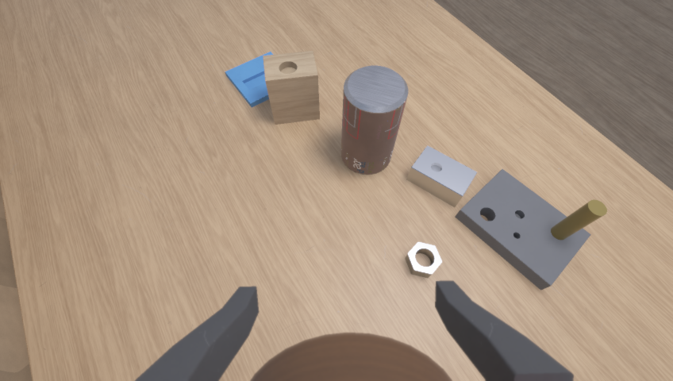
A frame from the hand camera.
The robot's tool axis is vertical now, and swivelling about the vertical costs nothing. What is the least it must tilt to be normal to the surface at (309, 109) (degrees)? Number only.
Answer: 90
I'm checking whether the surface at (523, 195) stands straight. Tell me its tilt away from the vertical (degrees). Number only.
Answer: 90
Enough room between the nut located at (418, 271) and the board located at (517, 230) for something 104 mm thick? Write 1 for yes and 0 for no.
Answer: 0
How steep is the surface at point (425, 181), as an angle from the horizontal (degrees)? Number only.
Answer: 90
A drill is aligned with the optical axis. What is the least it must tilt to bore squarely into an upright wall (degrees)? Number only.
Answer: 61
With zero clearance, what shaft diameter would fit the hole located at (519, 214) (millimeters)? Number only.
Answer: 11
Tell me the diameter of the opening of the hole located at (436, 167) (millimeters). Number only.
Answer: 14
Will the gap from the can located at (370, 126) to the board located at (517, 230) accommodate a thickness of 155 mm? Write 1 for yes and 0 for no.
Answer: 0
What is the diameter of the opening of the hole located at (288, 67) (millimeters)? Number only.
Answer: 22
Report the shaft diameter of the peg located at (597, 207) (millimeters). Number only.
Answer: 17
